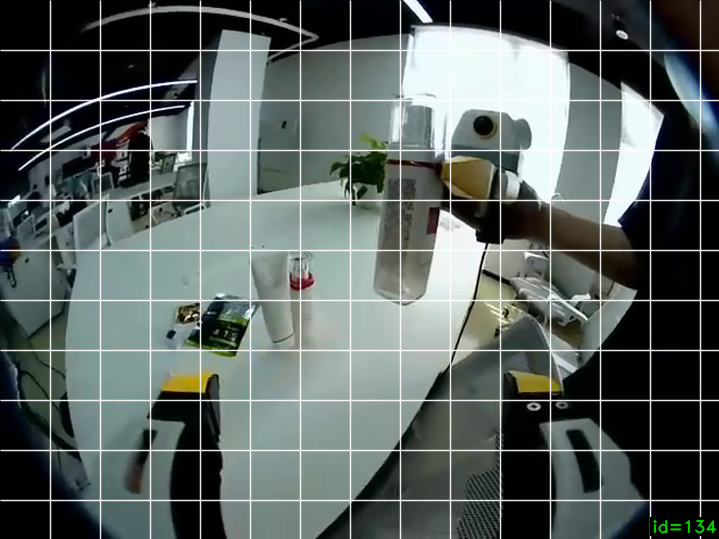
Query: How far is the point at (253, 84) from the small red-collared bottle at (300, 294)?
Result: 311.2 centimeters
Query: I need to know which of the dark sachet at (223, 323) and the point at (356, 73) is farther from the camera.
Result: the point at (356, 73)
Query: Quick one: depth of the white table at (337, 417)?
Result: 29.1 centimeters
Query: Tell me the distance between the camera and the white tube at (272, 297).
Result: 31.2 centimeters
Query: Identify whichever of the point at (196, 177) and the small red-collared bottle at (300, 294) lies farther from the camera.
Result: the point at (196, 177)
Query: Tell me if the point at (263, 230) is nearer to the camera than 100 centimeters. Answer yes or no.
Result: yes
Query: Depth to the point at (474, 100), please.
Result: 172.9 centimeters
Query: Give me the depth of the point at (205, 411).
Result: 6.2 centimeters
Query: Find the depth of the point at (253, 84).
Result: 200.6 centimeters
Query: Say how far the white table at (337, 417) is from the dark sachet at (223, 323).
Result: 28.2 centimeters
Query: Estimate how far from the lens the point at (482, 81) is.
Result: 157.8 centimeters
